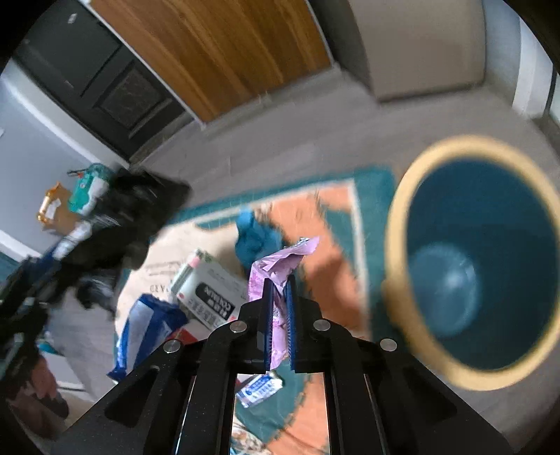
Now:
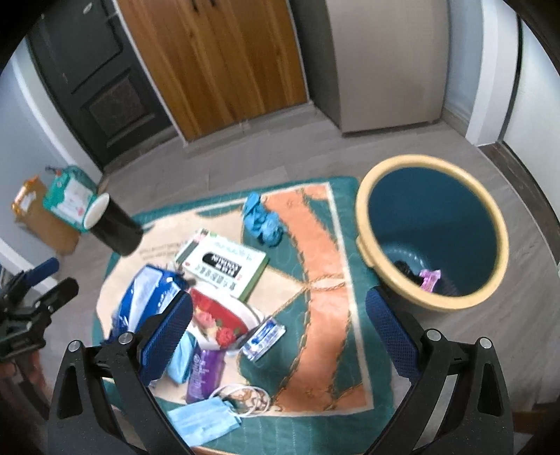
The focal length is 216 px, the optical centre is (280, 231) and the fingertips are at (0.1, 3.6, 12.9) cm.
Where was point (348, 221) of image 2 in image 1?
[375, 247]
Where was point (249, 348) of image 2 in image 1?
[243, 397]
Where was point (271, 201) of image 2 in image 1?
[277, 212]
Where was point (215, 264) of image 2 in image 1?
[207, 300]
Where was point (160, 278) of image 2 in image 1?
[152, 317]
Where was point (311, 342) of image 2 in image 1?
[309, 402]
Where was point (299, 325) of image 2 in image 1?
[299, 381]
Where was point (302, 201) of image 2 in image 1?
[316, 213]
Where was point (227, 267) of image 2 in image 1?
[220, 305]
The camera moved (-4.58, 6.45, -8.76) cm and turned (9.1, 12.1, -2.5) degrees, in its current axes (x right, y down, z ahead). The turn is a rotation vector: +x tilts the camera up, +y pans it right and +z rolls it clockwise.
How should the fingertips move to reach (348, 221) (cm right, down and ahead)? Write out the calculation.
Same point in image 1: (375, 247)
Lens distortion: small
Corrected for the turn = (375, 247) rotated by (-9.1, -12.1, 2.5) degrees = (325, 283)
Parallax in y = 283 - 221 = 62 px
Pixels from centre = 283 - 231 = 52 px
Depth = (focal length * move down - pixels from centre * move ahead) / parallax = (216 * 6.45 - 52 * (-8.76)) / 62 = (1393.2 - (-455.52)) / 62 = 1848.72 / 62 = 29.8 cm
Right of the camera: about 9.7 cm
Down from the camera: about -1.4 cm
From the fingertips = (right, down, depth) - fingertips = (9.7, -1.4, 29.8) - (0.1, 3.6, 12.9) = (9.6, -5.0, 16.9) cm
Would the fingertips close on that exact spot? no
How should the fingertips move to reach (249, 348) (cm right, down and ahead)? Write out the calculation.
Same point in image 1: (243, 397)
Lens distortion: too large to triangulate
Depth by eye: about 22.5 cm
Right of the camera: about -3.6 cm
Down from the camera: about 13.8 cm
From the fingertips = (right, down, depth) - fingertips = (-3.6, 13.8, 22.5) - (0.1, 3.6, 12.9) = (-3.7, 10.2, 9.6) cm
Would the fingertips close on that exact spot? no
